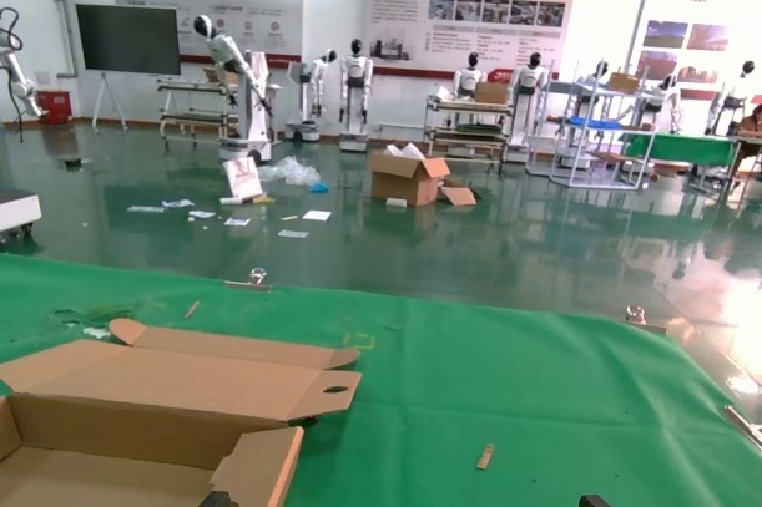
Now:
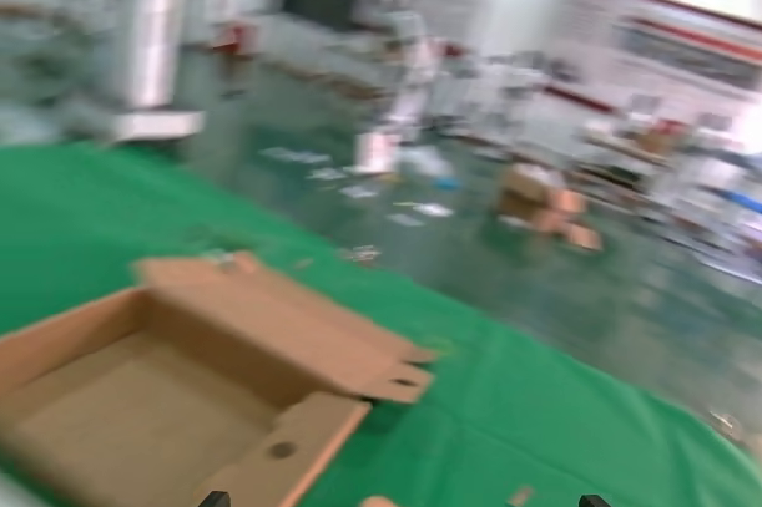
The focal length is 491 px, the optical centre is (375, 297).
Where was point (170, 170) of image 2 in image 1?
[10, 260]
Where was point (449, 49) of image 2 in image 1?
[271, 61]
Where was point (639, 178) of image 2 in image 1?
[488, 129]
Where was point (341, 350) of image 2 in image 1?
[258, 382]
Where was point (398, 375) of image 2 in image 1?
[326, 385]
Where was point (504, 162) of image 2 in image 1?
[365, 151]
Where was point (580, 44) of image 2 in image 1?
[396, 22]
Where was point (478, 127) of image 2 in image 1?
[328, 126]
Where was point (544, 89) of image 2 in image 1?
[377, 73]
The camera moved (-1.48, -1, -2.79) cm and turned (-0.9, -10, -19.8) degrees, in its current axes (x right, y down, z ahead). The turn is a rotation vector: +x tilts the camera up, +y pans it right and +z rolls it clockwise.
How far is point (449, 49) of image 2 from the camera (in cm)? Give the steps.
Same point in image 1: (271, 61)
Lens distortion: small
Without the rotation = (271, 61) rotated by (0.9, 10, 19.8) degrees = (443, 47)
Disparity in x = 443 − 449 = -6 px, too small to triangulate
Estimated depth ≈ 490.6 cm
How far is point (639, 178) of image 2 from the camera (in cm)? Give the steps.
Same point in image 1: (488, 129)
Lens distortion: small
Without the rotation = (488, 129) rotated by (0.9, 10, 19.8) degrees = (639, 176)
Disparity in y = 176 − 178 = -2 px, too small to triangulate
Estimated depth ≈ 441.8 cm
